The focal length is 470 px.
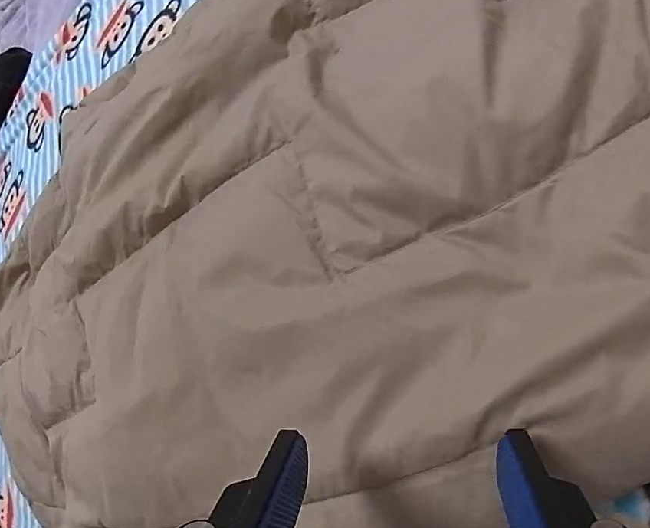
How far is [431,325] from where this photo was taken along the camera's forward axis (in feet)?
0.453

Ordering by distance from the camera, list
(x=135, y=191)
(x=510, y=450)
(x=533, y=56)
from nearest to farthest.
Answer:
1. (x=510, y=450)
2. (x=533, y=56)
3. (x=135, y=191)

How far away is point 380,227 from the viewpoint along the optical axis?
150 millimetres

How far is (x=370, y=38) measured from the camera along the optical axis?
0.166m

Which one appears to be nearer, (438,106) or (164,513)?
(438,106)

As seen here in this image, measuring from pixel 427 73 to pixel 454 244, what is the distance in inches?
2.33

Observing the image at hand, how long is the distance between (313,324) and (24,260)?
28.9 centimetres

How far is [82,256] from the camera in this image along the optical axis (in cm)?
21.8

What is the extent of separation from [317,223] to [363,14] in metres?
0.091

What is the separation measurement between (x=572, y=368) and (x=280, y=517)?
0.088 meters

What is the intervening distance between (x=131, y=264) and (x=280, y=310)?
8.5 cm

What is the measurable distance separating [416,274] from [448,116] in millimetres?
52

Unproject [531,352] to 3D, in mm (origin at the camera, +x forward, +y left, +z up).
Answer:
(122, -58, -24)

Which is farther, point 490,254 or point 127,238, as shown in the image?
point 127,238

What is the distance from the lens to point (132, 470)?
189 mm

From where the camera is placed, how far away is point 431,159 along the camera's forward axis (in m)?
0.144

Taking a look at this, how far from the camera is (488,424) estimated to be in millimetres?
124

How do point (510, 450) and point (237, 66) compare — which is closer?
point (510, 450)

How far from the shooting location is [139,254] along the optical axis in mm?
199

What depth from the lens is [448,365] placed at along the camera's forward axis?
0.133 m

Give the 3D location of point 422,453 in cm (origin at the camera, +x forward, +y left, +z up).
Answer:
(13.1, -2.9, -5.7)

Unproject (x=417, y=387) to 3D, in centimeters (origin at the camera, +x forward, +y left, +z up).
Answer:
(13.5, -2.7, -3.7)

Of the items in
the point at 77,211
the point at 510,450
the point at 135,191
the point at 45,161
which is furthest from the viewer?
the point at 45,161
